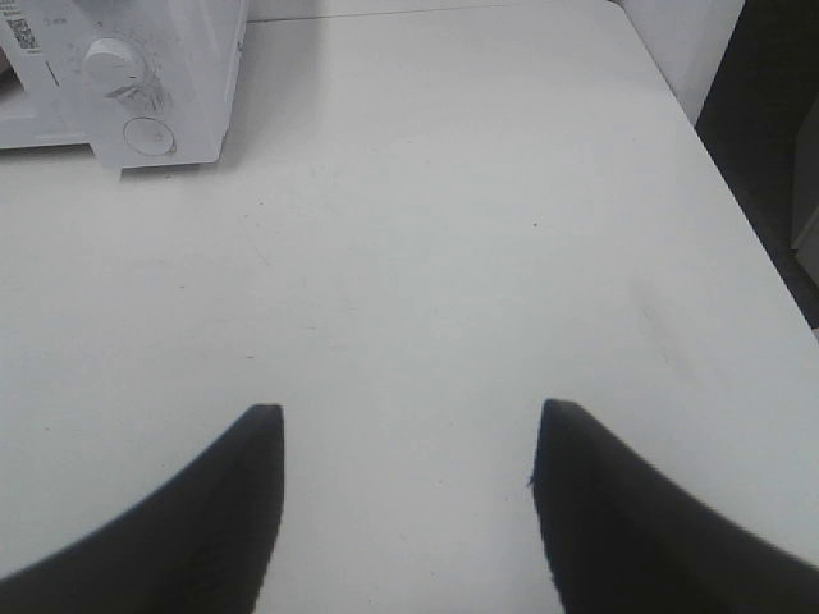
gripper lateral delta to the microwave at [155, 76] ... Left by 17.0 centimeters
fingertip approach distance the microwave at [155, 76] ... 37.4 centimeters
